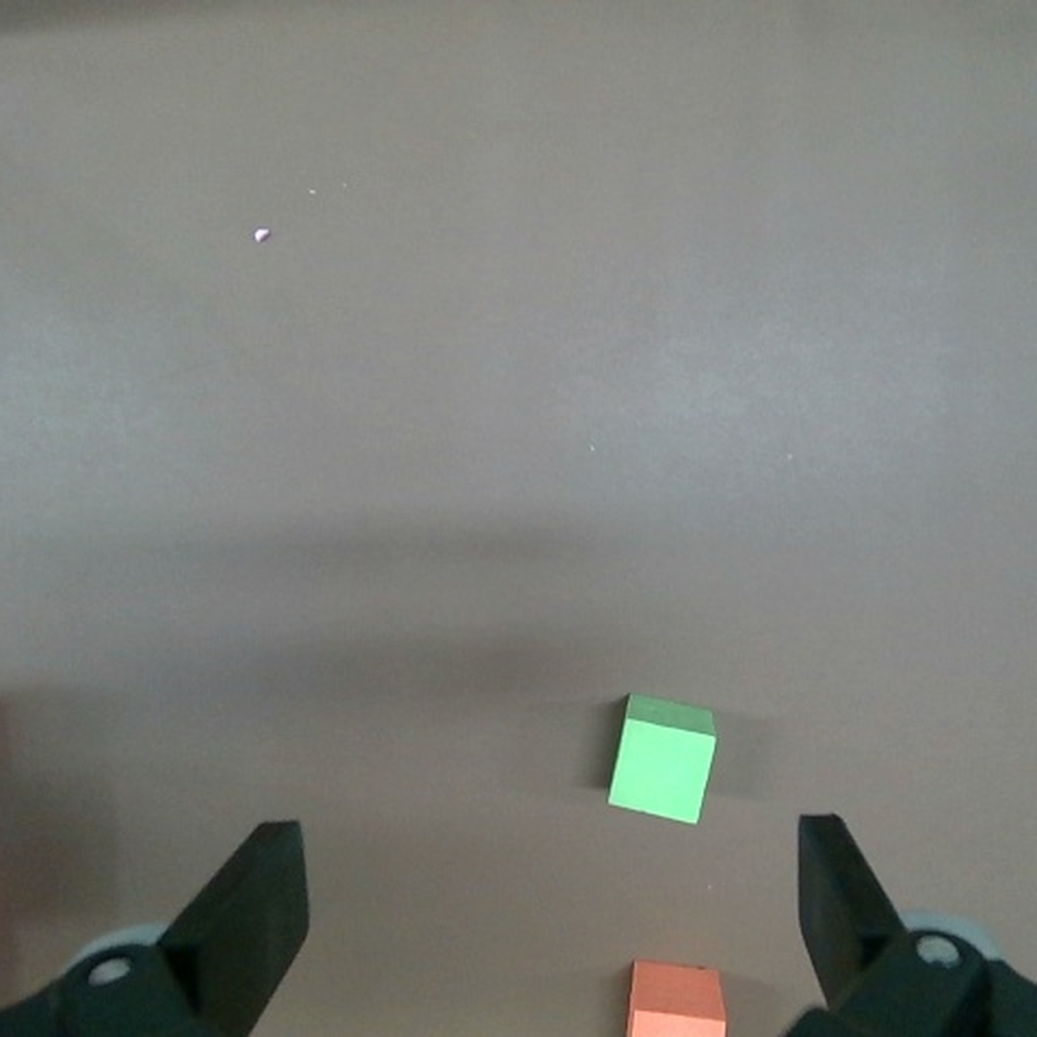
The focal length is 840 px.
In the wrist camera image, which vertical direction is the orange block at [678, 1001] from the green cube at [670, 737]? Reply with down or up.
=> down
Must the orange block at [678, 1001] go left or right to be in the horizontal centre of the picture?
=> left
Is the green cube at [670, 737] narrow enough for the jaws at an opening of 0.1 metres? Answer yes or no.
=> yes
